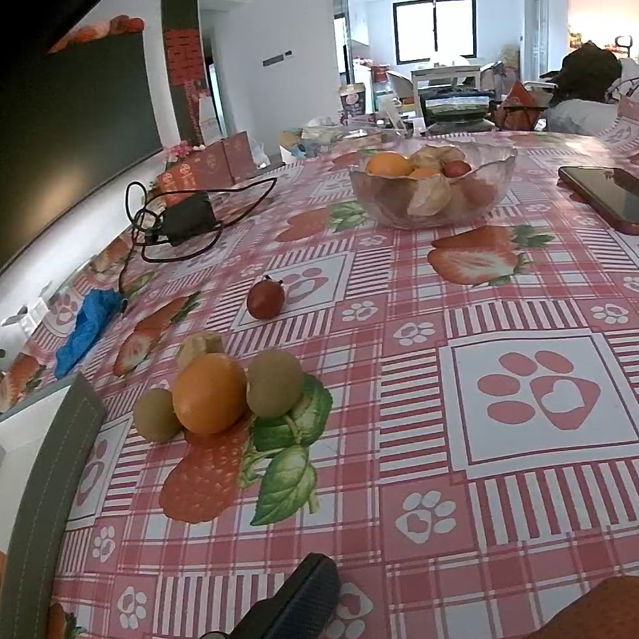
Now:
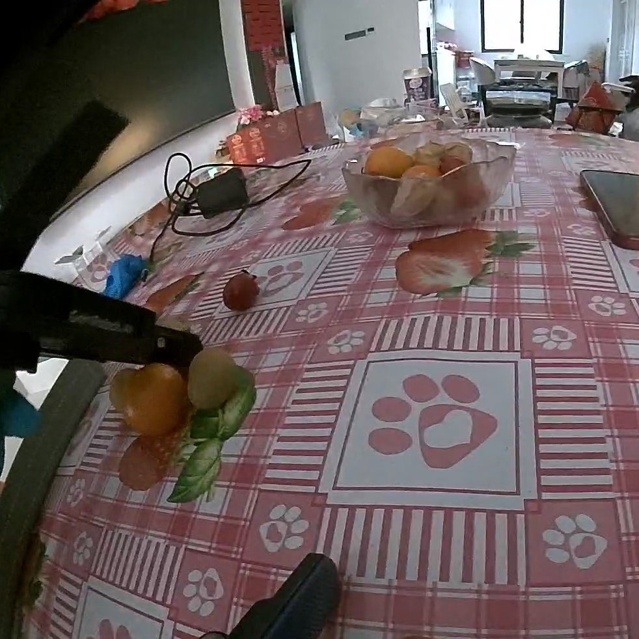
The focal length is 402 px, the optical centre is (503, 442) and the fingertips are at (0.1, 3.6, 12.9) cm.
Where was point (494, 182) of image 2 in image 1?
[503, 180]
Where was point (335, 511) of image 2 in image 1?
[481, 484]
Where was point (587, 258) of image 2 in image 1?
[602, 245]
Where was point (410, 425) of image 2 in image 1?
[525, 396]
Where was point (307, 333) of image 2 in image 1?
[364, 330]
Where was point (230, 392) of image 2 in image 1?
[299, 395]
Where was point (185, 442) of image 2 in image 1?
[252, 457]
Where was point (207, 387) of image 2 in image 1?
[274, 388]
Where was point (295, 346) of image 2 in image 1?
[355, 344]
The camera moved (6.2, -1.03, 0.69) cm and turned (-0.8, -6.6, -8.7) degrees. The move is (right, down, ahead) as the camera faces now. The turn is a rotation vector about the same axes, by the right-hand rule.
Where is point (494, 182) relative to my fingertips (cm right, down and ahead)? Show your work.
In image 1: (503, 180)
Lens distortion: too large to triangulate
Estimated depth ≈ 22.8 cm
Right of the camera ≈ -0.6 cm
Down from the camera ≈ -17.3 cm
Offset = (right, down, depth) - fingertips = (-0.6, -17.3, 22.8) - (0.1, 3.6, 12.9) = (-0.7, -20.9, 9.9) cm
Between the fingers? no
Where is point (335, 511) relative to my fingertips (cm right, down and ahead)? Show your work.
In image 1: (481, 484)
Lens distortion: significant, but it mostly cancels in the depth
Corrected for the turn = (481, 484) rotated by (0.8, 6.6, 8.7) degrees = (522, 478)
Parallax in x = 522 - 335 = 187 px
Pixels from centre = 522 - 503 = 19 px
Depth = (focal length × move right - pixels from centre × move ahead) / parallax = (402 × 6.2 - 19 × 0.69) / 187 = (2492.4 - 13.11) / 187 = 2479.29 / 187 = 13.3 cm
Right of the camera ≈ -6.0 cm
Down from the camera ≈ 2.5 cm
Offset = (right, down, depth) - fingertips = (-6.0, 2.5, 13.3) - (0.1, 3.6, 12.9) = (-6.1, -1.1, 0.4) cm
Between the fingers? no
